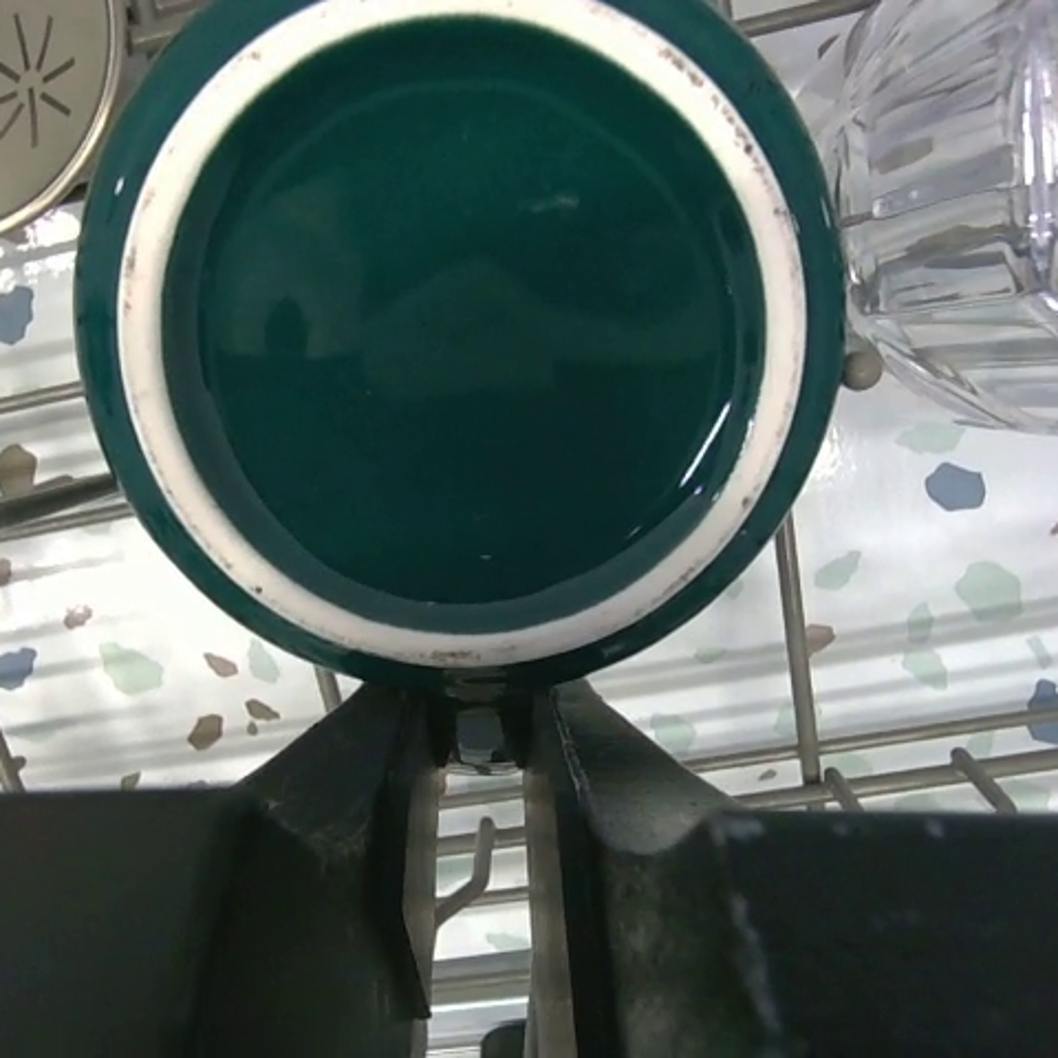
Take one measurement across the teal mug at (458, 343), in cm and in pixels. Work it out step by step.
True span ≈ 8.1 cm
Edges: (80, 343), (840, 343)
Apparent span = 840 - 80 = 760 px
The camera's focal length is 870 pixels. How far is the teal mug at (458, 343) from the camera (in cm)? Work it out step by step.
Distance = focal length · true span / apparent span = 870 · 8.1 / 760 = 9.3 cm
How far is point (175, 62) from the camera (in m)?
0.083
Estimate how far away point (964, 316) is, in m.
0.104
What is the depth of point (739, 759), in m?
0.244
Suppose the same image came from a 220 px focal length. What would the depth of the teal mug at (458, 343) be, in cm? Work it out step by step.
Distance = focal length · true span / apparent span = 220 · 8.1 / 760 = 2.3 cm
